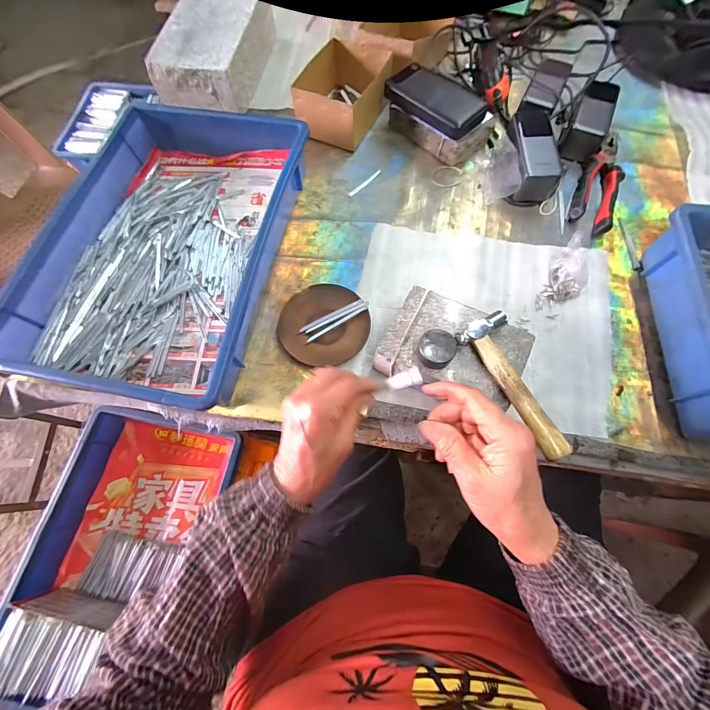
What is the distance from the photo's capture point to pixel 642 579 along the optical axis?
0.829m

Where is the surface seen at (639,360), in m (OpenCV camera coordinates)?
(0.364, 0.007, 0.411)

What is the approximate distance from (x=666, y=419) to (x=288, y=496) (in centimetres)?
44.3

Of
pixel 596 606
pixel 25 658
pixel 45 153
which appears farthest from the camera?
pixel 45 153

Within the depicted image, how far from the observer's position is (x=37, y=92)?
1.411 meters

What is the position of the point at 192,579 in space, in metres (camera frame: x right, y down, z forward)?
(-0.125, 0.173, 0.248)

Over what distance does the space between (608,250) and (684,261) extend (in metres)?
0.104

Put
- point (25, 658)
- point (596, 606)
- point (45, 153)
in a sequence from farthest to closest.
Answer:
point (45, 153) → point (25, 658) → point (596, 606)

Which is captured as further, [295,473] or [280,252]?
[280,252]

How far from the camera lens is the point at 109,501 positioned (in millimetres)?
606

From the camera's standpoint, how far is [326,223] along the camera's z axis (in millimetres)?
492

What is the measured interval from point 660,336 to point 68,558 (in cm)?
99.8

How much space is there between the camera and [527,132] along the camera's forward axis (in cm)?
50.0

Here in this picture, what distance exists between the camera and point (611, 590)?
216 millimetres

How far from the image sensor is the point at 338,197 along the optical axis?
50.9 cm

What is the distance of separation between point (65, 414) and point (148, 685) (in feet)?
3.252

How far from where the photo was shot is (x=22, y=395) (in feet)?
1.399

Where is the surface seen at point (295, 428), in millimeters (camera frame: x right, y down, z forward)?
(-50, 61, 269)

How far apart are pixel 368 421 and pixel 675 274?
0.416 m

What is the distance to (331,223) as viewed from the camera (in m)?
0.493

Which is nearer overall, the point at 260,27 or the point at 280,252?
the point at 280,252

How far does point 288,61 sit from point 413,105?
305 millimetres

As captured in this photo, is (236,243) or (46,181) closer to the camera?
(236,243)
